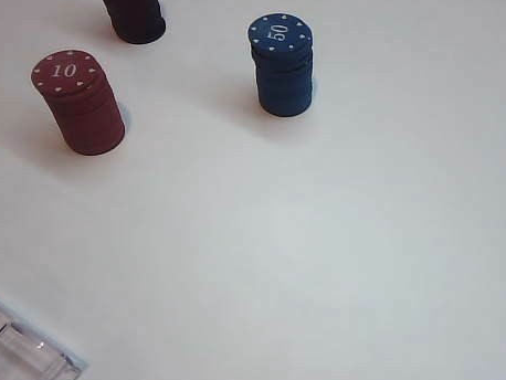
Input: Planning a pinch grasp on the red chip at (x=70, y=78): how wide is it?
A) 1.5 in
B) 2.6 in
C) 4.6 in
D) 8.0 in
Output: A)
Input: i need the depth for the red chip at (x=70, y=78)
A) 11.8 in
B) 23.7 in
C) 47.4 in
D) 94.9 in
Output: A)
